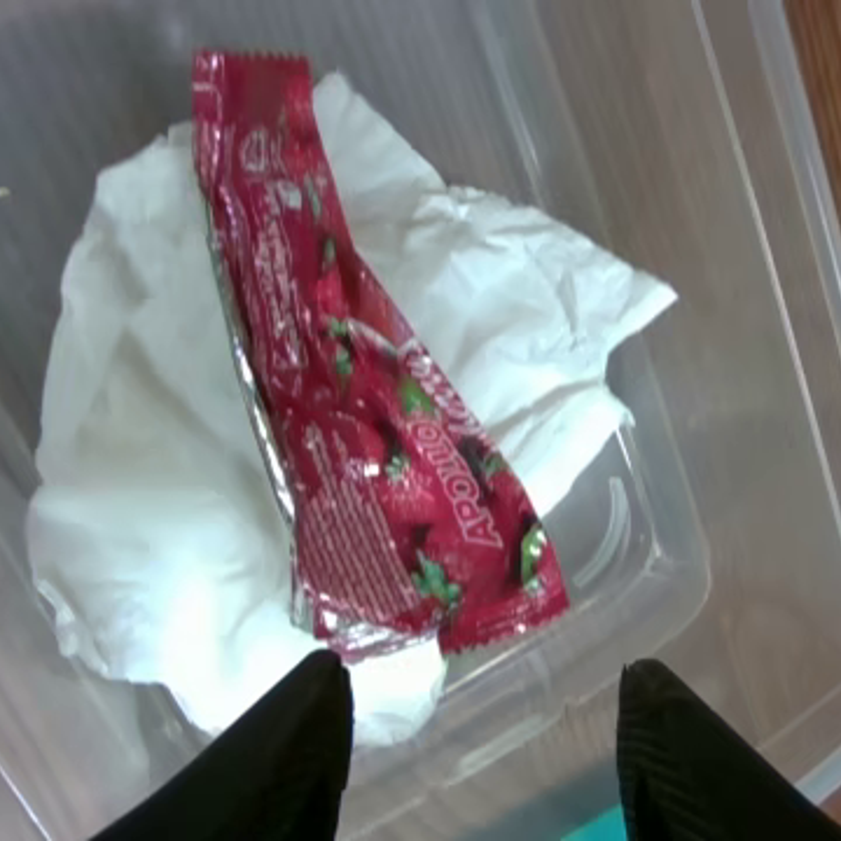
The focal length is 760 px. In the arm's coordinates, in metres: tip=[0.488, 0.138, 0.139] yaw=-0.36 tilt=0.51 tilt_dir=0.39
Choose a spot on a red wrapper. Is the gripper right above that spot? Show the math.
Red wrapper: pixel (426, 561)
Where the gripper would land: (346, 533)
Error right in the picture ≈ 0.018 m
Error up in the picture ≈ -0.007 m
Picture right, in the arm's axes = (cos(yaw), sin(yaw)) = (cos(-0.36), sin(-0.36)) = (0.936, -0.352)
Picture up, in the arm's axes = (-sin(yaw), cos(yaw)) = (0.352, 0.936)
Move = error right × picture right + error up × picture up = 0.018 × (0.936, -0.352) + (-0.007) × (0.352, 0.936) = (0.014, -0.013) m
Goal = tip + move = (0.488, 0.138) + (0.014, -0.013) = (0.502, 0.125) m
Length of the move = √(0.014² + (-0.013)²) = 0.019 m
Lined up (within 0.02 m)? 0.019 < 0.02, so yes
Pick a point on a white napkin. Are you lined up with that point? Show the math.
White napkin: pixel (155, 526)
Where the gripper would land: (346, 533)
Error right in the picture ≈ -0.040 m
Error up in the picture ≈ -0.001 m
Picture right, in the arm's axes = (cos(yaw), sin(yaw)) = (cos(-0.36), sin(-0.36)) = (0.936, -0.352)
Picture up, in the arm's axes = (-sin(yaw), cos(yaw)) = (0.352, 0.936)
Move = error right × picture right + error up × picture up = -0.040 × (0.936, -0.352) + (-0.001) × (0.352, 0.936) = (-0.038, 0.013) m
Goal = tip + move = (0.488, 0.138) + (-0.038, 0.013) = (0.450, 0.151) m
Length of the move = √((-0.038)² + 0.013²) = 0.040 m
Lined up (within 0.02 m)? 0.040 ≥ 0.02, so no
